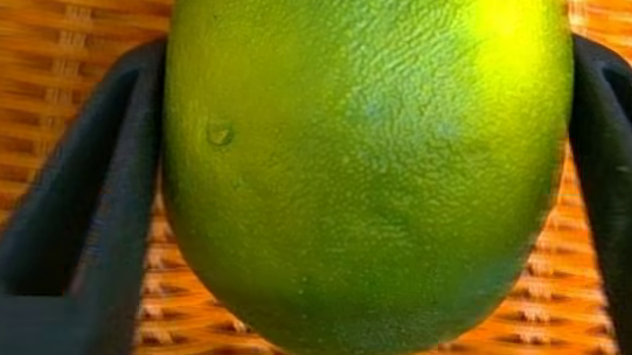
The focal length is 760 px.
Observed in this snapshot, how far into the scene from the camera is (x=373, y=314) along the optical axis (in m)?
0.10

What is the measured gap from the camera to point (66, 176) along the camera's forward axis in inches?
3.85

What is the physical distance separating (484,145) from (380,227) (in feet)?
0.06

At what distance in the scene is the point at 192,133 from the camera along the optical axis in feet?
0.34

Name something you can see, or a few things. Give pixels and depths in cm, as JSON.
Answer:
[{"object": "lime", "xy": [369, 78], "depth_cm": 9.2}]

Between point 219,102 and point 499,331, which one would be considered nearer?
point 219,102

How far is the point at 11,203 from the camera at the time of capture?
0.530 ft

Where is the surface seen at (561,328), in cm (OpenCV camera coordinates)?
(6.1, 3.8, 19.7)

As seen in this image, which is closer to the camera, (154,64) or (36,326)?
(36,326)

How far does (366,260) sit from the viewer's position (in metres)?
0.10

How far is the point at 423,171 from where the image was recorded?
0.312 feet

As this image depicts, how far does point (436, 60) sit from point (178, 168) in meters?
0.04

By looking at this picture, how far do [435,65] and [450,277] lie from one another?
0.094 ft

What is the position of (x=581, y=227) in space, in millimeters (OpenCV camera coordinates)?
(67, 12, 195)

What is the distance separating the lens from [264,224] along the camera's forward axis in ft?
0.33

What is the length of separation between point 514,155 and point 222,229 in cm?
4.0

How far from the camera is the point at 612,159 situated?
0.10 m
